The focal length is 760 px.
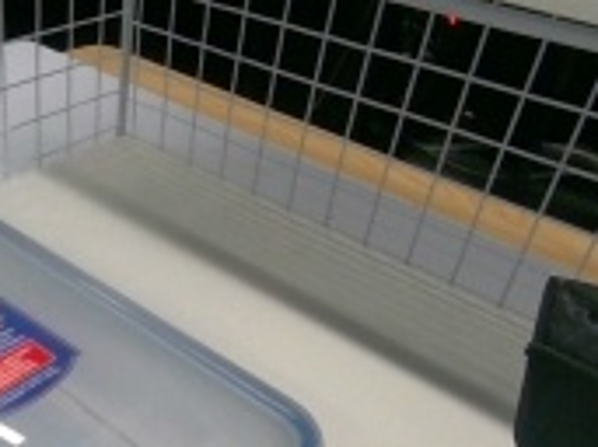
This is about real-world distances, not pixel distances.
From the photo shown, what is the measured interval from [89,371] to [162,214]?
209mm

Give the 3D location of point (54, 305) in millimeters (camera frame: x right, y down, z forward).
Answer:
(-87, 29, 259)

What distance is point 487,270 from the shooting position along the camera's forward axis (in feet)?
1.489

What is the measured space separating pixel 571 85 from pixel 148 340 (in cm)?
36.5

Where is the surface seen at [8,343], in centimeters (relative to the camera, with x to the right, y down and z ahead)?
(-9.5, 3.9, 23.5)

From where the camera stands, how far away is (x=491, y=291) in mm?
436

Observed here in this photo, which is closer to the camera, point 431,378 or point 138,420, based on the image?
point 138,420

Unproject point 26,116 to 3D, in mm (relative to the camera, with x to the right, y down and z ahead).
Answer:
(-202, -81, 545)

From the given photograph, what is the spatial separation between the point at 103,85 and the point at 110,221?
0.785 feet

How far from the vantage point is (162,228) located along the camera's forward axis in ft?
1.388

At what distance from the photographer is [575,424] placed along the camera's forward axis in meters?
0.086

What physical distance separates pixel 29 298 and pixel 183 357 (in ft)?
0.201

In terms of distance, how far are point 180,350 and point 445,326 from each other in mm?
178

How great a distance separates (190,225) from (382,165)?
0.177 m

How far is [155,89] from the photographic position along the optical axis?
628 millimetres

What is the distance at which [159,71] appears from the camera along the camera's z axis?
65.7cm

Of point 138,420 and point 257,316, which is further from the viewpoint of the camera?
point 257,316

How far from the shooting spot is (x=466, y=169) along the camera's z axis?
560 millimetres

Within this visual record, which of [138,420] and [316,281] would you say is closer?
[138,420]

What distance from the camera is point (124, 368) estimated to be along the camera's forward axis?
240mm

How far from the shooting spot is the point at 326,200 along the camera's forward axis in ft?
1.619
